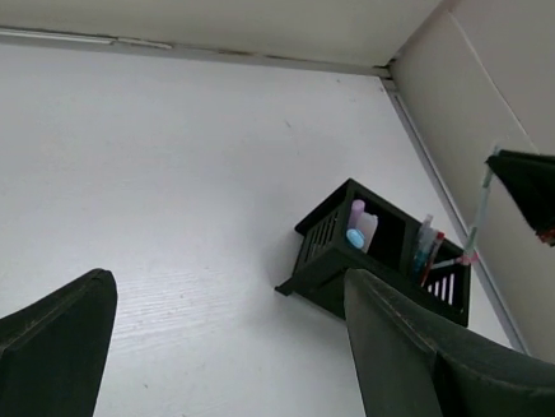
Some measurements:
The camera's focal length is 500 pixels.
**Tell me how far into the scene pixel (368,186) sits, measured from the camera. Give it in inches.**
roughly 31.5 in

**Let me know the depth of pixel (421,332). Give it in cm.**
roughly 9.4 cm

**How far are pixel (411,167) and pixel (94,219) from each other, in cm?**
roughly 55.5 cm

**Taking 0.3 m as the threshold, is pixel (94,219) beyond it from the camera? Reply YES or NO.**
YES

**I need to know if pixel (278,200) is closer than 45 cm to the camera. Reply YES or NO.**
NO

